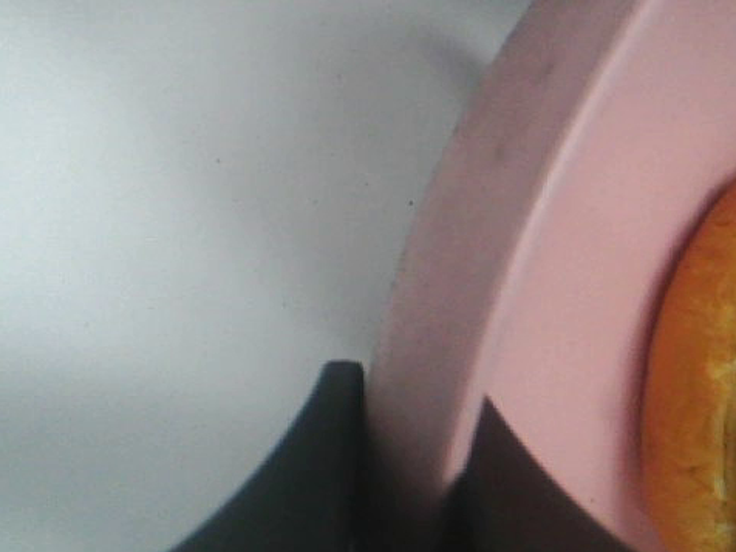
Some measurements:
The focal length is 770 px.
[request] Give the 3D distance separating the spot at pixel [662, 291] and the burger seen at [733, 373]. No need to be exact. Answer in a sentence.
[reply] The spot at pixel [662, 291] and the burger seen at [733, 373] sit about 20 millimetres from each other.
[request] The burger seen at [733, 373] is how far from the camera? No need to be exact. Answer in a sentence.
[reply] From the viewpoint of this photo, the burger seen at [733, 373] is 133 millimetres away.
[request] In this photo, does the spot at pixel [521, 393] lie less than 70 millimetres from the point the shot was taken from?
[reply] Nope
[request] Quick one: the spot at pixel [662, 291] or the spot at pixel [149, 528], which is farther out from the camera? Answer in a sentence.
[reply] Ranking the spot at pixel [149, 528] and the spot at pixel [662, 291] by depth, the farther comes out as the spot at pixel [149, 528].
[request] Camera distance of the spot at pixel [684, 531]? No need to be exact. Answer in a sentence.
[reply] The camera depth at the spot at pixel [684, 531] is 143 millimetres.
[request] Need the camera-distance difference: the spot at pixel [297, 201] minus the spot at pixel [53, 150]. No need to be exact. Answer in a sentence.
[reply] Along the optical axis, the spot at pixel [297, 201] is offset behind the spot at pixel [53, 150] by 46 millimetres.
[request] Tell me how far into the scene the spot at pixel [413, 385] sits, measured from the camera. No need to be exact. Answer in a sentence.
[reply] The distance between the lens and the spot at pixel [413, 385] is 85 millimetres.
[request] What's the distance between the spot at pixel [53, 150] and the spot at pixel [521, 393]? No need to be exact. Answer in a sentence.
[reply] Measured in 3D, the distance from the spot at pixel [53, 150] to the spot at pixel [521, 393] is 132 millimetres.
